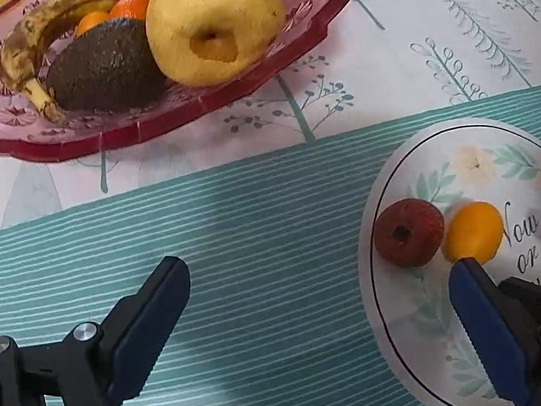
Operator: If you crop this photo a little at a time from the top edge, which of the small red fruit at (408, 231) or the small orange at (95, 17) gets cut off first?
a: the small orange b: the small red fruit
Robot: a
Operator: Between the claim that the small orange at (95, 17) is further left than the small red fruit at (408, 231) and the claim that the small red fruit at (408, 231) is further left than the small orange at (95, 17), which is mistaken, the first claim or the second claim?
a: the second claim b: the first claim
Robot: a
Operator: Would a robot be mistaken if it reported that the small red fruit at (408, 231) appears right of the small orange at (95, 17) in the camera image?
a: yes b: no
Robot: b
